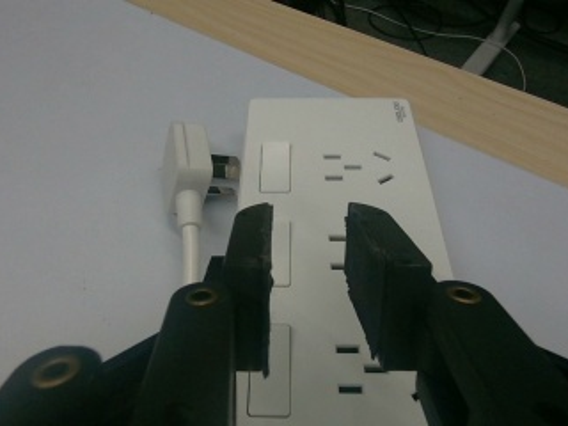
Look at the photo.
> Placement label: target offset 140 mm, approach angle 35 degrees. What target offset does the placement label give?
140 mm
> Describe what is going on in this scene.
Two black gripper fingers reach over a white power strip with switches and sockets. A white plug with a cord lies to its left, unplugged. Beyond the edge of the table, some cables can be seen in a darker area.
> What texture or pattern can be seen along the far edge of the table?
Light wood grain
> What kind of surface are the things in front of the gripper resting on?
A pale tabletop with a wood-coloured edge
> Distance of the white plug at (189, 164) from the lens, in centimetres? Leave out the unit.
16.6
